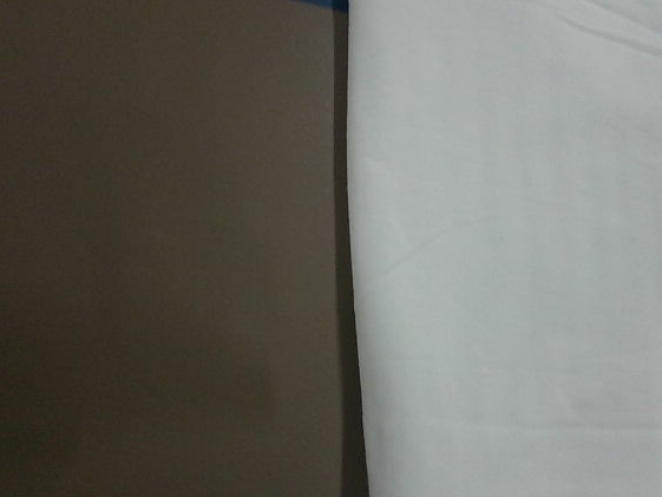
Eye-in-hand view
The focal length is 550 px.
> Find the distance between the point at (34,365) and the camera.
20.0cm
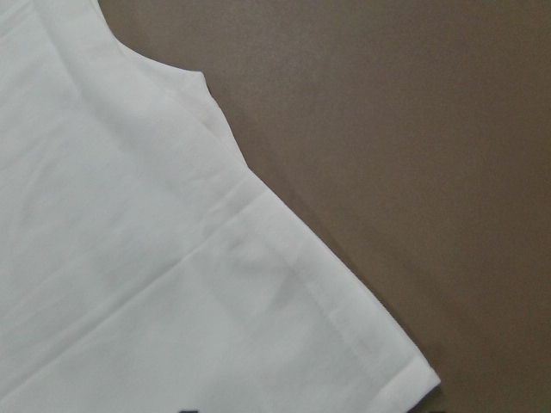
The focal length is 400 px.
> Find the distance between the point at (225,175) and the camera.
22.8cm
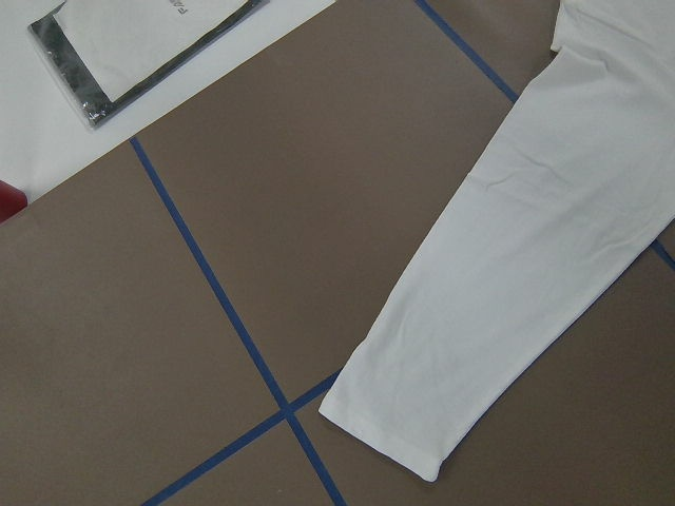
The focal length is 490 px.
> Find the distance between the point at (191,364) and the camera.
53.1cm
